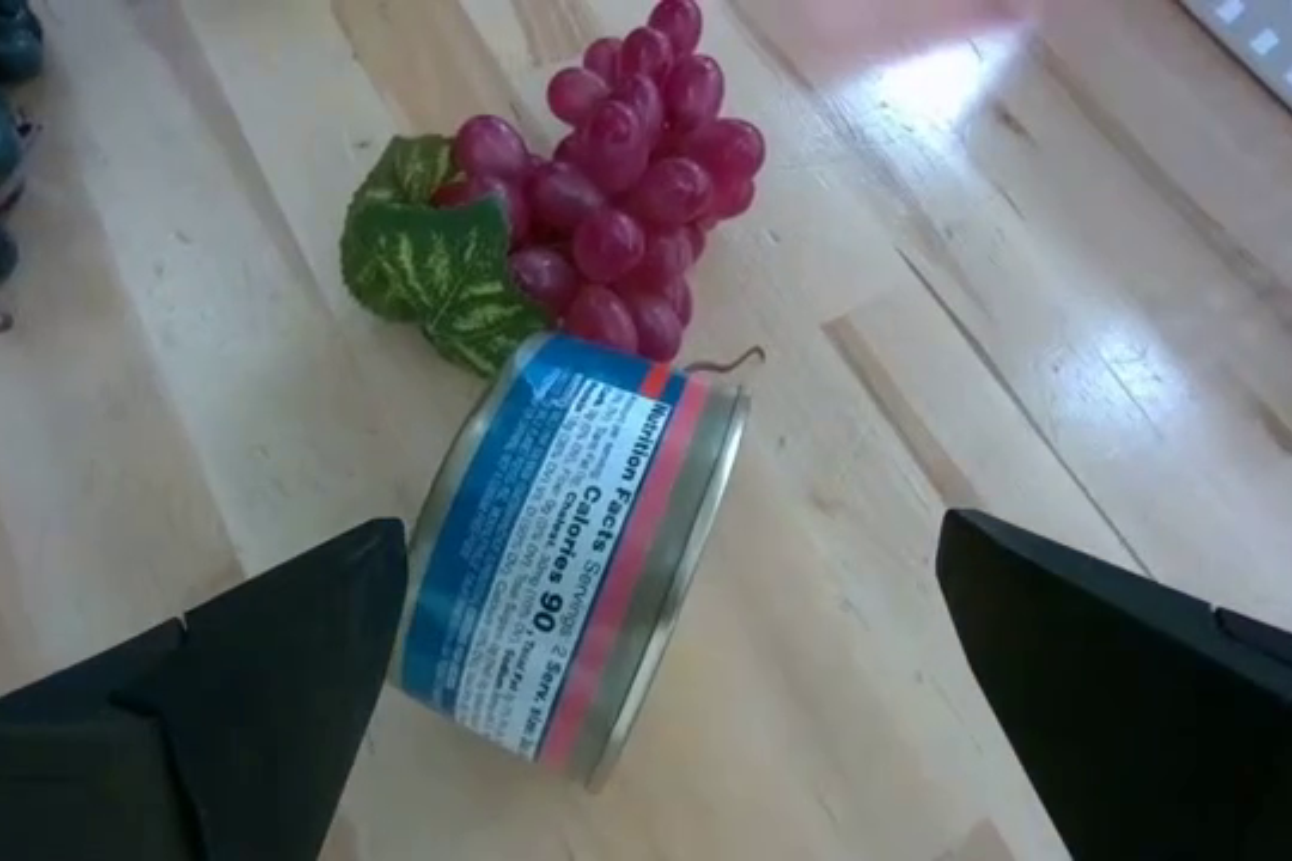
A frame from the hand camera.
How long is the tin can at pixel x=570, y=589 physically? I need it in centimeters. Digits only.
7.2
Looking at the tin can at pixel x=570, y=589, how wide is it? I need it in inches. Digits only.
1.7
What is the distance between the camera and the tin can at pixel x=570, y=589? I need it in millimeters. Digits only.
121
